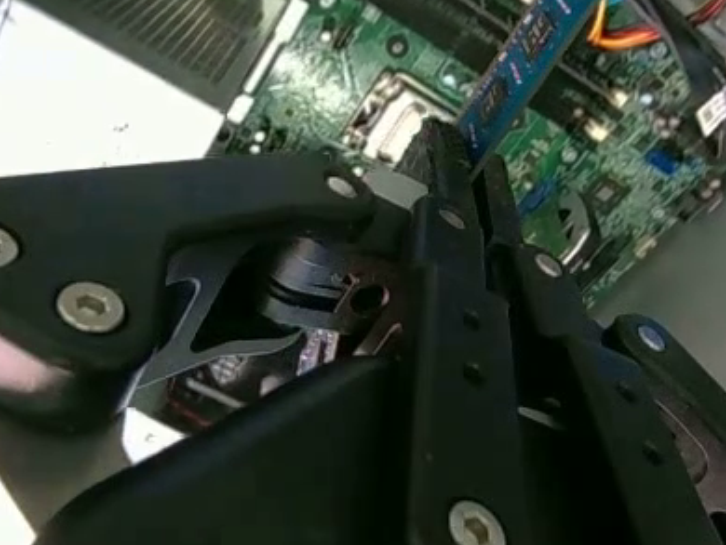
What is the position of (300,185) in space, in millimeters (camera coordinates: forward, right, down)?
(112, -9, -13)

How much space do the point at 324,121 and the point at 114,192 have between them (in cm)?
32.3

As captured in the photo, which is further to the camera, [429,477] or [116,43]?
[116,43]

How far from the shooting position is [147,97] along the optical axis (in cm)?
25.2

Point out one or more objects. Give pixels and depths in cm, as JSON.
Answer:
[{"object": "motherboard", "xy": [369, 62], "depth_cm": 38.4}, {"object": "ram", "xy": [553, 13], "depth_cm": 14.7}]

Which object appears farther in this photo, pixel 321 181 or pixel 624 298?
pixel 624 298

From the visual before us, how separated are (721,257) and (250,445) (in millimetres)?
370

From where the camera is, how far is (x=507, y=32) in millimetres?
363

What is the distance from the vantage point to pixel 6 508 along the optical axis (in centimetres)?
6.9

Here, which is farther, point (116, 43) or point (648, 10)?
point (648, 10)

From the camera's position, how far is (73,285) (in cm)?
7.7

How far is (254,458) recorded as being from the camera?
0.072 meters

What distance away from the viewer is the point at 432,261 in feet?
0.375

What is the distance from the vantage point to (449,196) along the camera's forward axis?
141 millimetres

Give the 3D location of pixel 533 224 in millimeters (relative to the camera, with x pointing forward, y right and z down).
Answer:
(402, 94, -27)

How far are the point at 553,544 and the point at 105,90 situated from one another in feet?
0.732

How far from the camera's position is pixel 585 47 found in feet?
1.201

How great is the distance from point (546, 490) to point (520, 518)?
0.016 metres
